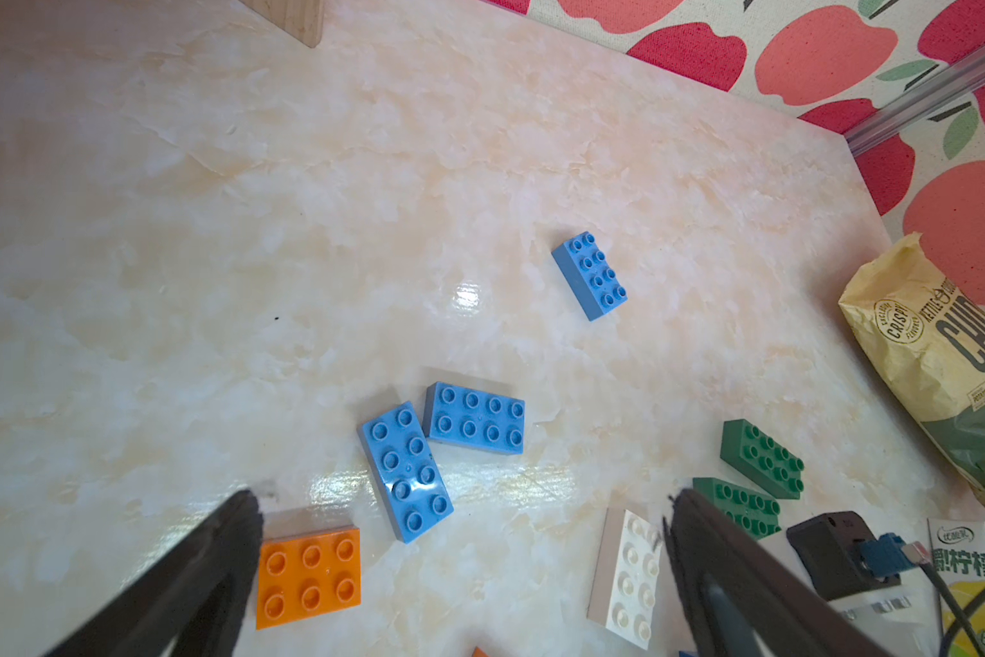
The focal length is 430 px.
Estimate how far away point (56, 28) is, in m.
0.286
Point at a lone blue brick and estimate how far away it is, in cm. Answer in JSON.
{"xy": [590, 275], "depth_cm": 35.5}
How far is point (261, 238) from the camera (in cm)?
28.4
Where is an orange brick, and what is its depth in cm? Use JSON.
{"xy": [308, 576], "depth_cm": 21.3}
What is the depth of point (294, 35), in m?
0.355
